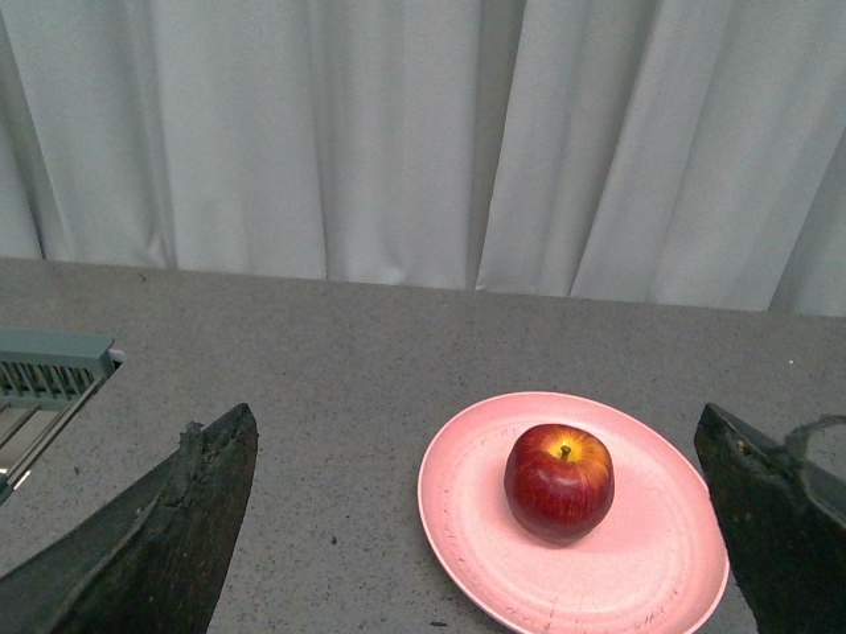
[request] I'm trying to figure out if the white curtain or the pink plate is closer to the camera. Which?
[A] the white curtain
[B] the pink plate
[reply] [B] the pink plate
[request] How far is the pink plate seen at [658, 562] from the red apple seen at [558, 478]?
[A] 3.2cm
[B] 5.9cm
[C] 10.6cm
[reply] [C] 10.6cm
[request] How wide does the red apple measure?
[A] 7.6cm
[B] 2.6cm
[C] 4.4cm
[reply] [A] 7.6cm
